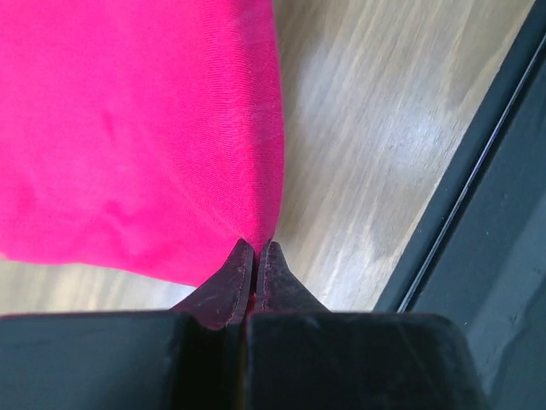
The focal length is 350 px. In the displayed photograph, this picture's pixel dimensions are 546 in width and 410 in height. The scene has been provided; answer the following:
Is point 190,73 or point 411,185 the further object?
point 411,185

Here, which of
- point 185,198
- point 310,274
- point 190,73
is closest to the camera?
point 190,73

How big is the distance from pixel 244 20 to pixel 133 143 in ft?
0.342

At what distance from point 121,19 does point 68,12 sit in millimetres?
35

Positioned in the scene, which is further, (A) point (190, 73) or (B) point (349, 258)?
(B) point (349, 258)

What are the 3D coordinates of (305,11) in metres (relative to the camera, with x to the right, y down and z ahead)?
(0.021, -0.125, 0.224)

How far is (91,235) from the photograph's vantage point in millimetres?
237

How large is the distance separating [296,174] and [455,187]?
10.5cm

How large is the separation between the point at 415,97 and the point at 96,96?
0.675 feet

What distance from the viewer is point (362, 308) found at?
0.239m

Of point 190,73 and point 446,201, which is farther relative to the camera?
point 446,201

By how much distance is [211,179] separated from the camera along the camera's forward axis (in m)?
0.199

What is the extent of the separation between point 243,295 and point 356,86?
0.597 ft

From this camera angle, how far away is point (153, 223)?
0.230m

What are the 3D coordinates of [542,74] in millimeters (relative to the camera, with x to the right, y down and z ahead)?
(167, -81, 214)

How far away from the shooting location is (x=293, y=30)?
22.6 centimetres

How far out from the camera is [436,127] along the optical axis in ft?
0.733

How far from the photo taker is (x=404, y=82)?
22.3 cm

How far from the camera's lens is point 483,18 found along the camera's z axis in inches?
8.44

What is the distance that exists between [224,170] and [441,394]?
17.1cm

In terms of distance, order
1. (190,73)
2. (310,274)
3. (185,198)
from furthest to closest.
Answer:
1. (310,274)
2. (185,198)
3. (190,73)

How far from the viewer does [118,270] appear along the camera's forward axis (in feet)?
0.834

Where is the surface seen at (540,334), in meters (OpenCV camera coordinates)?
(0.178, 0.086, 0.228)
